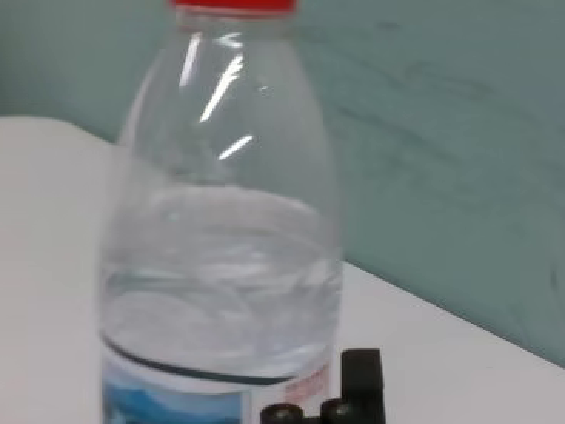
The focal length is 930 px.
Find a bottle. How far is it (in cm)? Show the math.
Location: (219, 276)
Opposite edges: (100, 257), (341, 257)
Apparent size = 341 - 100 = 241 px
True size: about 6.0 cm
Distance from the camera = focal length * true size / apparent size = 930 * 6.0 / 241 = 23.2 cm
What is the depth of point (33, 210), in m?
0.701
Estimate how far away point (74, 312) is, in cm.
54.4
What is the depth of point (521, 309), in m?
0.535
